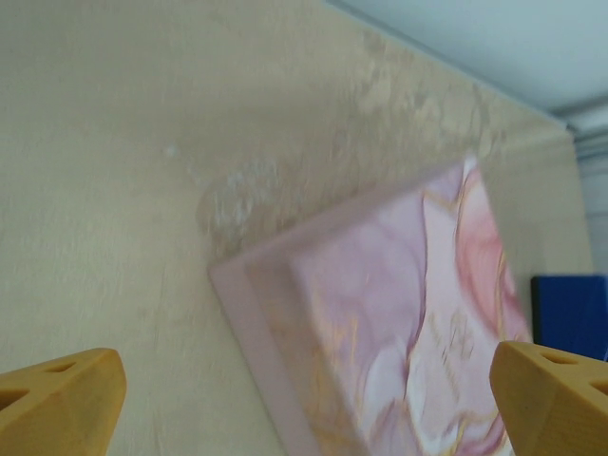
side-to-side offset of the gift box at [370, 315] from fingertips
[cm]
2.6 cm to the right

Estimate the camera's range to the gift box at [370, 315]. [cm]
14.0 cm

